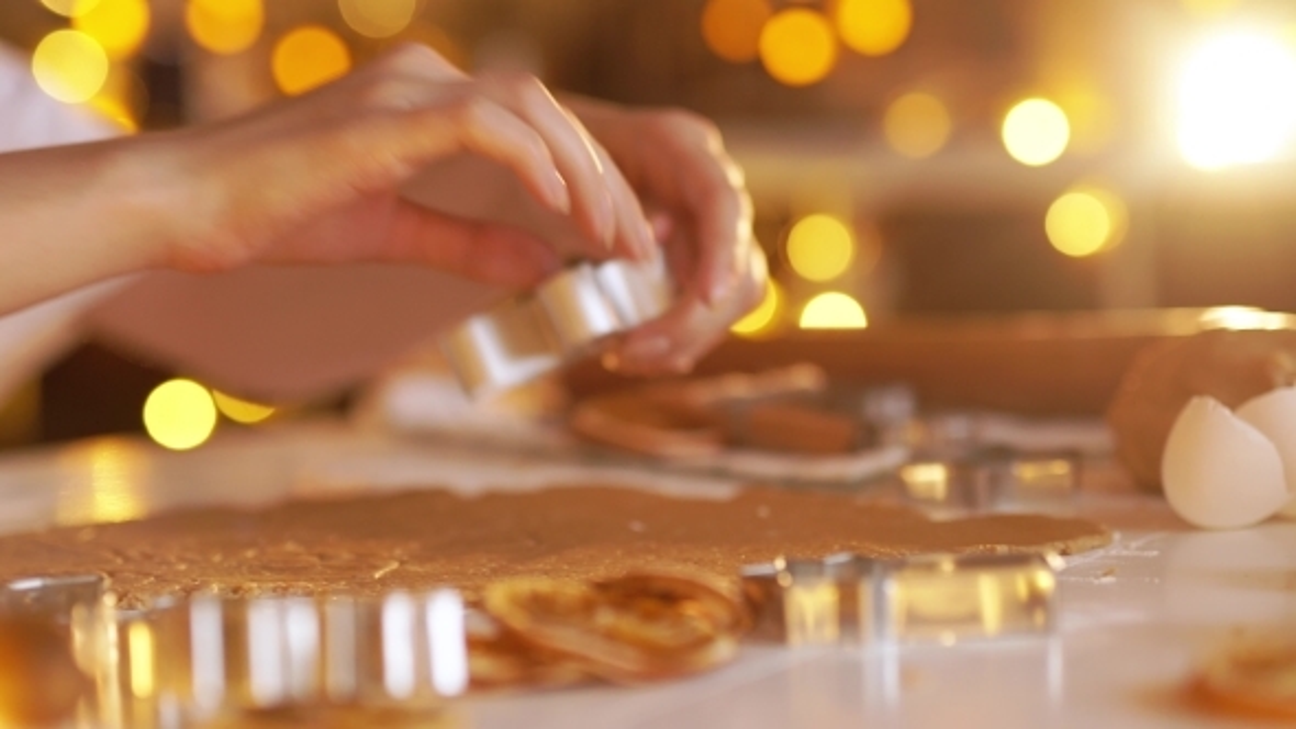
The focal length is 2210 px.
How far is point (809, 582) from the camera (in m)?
0.54
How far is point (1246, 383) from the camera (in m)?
0.67
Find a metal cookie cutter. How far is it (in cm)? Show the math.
Pixel: (901, 598)
Endpoints: (747, 600), (1055, 596)
Size in pixels = √((1055 − 747)² + (600 − 596)²) = 308 px
Actual size ≈ 7.5 cm
Distance = focal length × actual size ÷ size in pixels = 2210 × 7.5 ÷ 308 = 53.8 cm
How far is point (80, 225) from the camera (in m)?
0.64
